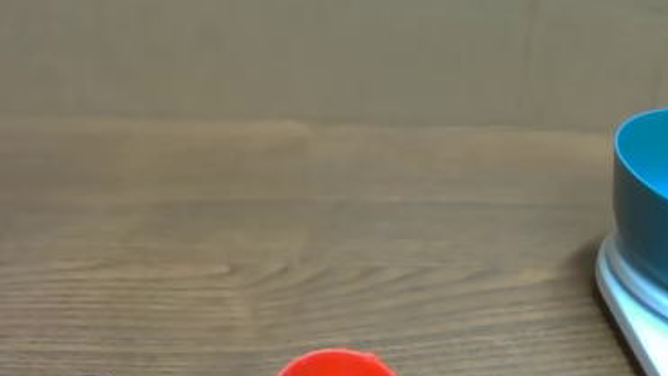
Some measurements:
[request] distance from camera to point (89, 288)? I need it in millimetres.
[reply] 386 millimeters
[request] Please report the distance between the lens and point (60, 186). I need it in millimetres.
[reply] 501 millimeters
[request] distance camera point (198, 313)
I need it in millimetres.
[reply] 362 millimeters
